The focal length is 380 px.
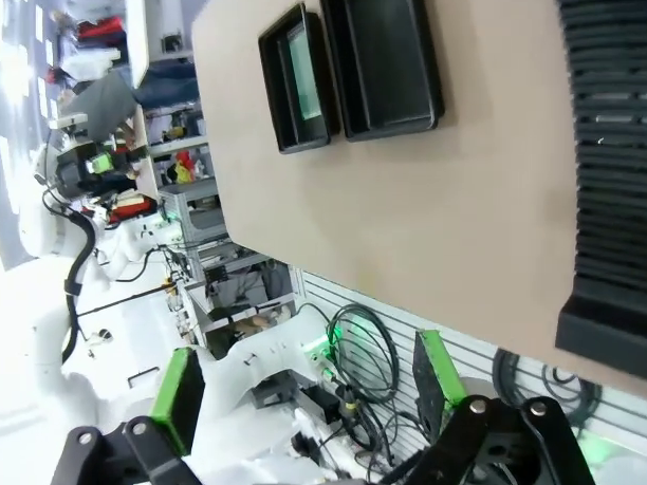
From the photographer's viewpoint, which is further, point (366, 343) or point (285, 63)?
point (366, 343)

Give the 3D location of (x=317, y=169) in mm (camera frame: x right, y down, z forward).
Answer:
(-8, -106, 548)

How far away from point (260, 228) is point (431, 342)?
699 mm

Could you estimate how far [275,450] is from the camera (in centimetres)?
109.5

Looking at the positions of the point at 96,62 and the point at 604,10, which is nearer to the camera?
the point at 604,10

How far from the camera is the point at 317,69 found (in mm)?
437

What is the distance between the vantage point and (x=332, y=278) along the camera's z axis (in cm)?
59.7

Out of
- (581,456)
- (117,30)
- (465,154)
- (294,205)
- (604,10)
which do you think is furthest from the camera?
(117,30)

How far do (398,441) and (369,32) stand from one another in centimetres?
86.0

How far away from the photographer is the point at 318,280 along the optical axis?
0.941 meters

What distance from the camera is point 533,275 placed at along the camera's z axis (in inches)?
11.68

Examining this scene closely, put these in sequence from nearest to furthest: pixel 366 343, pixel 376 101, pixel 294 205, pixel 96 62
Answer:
pixel 376 101 < pixel 294 205 < pixel 366 343 < pixel 96 62

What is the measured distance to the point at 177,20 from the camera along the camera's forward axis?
373.3cm

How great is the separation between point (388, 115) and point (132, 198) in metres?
4.043

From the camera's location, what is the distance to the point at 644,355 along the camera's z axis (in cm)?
18.1

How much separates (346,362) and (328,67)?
0.703 metres

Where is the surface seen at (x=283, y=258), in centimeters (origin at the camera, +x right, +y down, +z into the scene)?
(-7.7, 3.1, 73.8)

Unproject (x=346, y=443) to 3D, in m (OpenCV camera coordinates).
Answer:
(0.065, 0.581, 1.005)

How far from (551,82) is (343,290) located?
0.676 m

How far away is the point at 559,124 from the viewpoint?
0.241 metres

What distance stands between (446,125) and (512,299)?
0.174 metres

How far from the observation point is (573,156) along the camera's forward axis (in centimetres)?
23.9

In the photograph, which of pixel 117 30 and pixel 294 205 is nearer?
pixel 294 205
